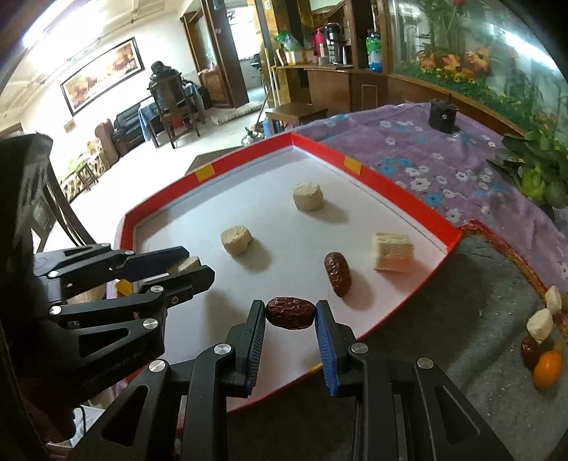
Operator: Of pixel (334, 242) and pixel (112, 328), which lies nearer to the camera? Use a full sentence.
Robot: Comparing pixel (334, 242) with pixel (112, 328), the nearer to the camera is pixel (112, 328).
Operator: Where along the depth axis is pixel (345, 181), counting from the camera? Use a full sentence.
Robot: Looking through the camera, pixel (345, 181) is about 22.8 centimetres away.
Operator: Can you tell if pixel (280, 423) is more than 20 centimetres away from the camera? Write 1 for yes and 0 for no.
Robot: 0
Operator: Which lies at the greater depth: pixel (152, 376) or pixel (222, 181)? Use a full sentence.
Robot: Of the two, pixel (152, 376) and pixel (222, 181), the farther is pixel (222, 181).
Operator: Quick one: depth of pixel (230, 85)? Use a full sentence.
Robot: Pixel (230, 85) sits 264.0 centimetres from the camera.
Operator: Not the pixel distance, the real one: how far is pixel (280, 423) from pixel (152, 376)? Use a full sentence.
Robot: As the crow flies, pixel (280, 423) to pixel (152, 376) is 8.8 centimetres.
